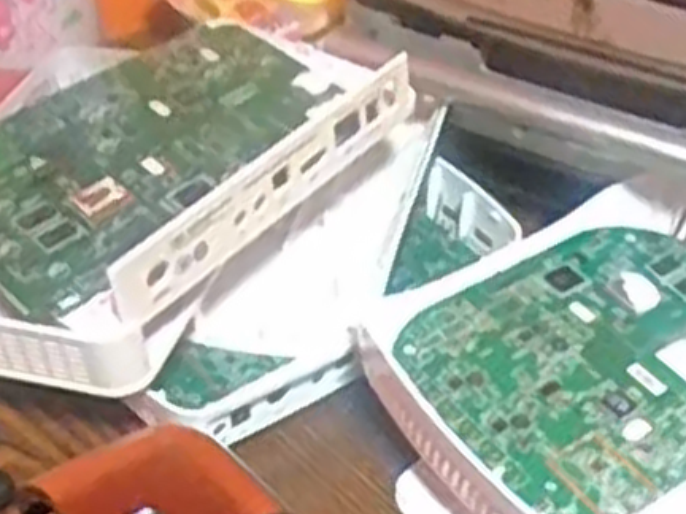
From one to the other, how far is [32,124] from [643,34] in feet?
0.81

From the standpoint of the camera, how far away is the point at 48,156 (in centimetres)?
45.0

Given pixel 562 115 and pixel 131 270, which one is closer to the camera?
pixel 131 270

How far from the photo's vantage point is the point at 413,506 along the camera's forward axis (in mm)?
421

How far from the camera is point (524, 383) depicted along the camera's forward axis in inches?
16.61

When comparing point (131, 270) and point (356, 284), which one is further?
point (356, 284)

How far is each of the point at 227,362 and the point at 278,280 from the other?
0.04 metres

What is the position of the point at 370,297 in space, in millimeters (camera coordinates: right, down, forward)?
(11, 15, 448)

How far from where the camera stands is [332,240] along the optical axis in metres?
0.48

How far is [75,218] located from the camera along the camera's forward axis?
42.4 centimetres

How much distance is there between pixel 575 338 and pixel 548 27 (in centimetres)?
14.6

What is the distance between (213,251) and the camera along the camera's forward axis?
0.41 metres

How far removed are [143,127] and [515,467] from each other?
7.47 inches

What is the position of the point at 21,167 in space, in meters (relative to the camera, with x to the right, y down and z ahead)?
(-0.119, -0.033, 0.442)

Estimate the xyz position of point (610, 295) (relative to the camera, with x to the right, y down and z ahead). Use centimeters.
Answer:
(10.4, 1.5, 45.9)

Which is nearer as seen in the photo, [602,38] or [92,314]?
[92,314]

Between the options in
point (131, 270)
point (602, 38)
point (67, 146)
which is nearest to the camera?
point (131, 270)

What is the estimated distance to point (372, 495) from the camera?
1.395ft

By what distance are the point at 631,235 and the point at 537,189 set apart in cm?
7.7

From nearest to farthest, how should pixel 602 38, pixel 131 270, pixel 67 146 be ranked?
pixel 131 270 → pixel 67 146 → pixel 602 38

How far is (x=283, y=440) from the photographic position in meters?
0.44

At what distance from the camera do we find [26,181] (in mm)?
437

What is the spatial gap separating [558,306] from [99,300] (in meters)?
0.17
